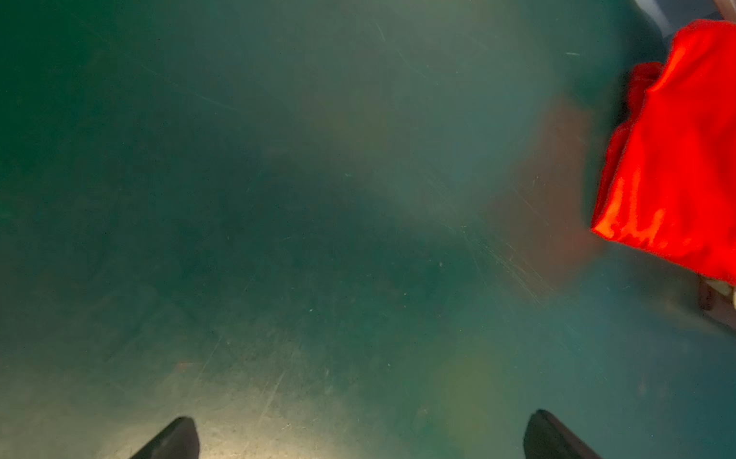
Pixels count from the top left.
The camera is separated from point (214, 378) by 6.0 inches.
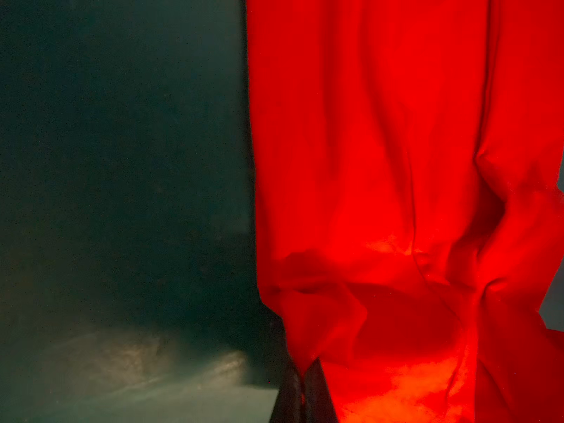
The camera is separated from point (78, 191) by 4.1 inches.
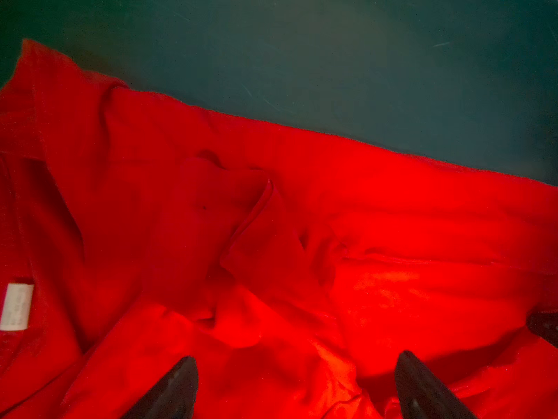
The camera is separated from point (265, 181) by 7.2 inches.
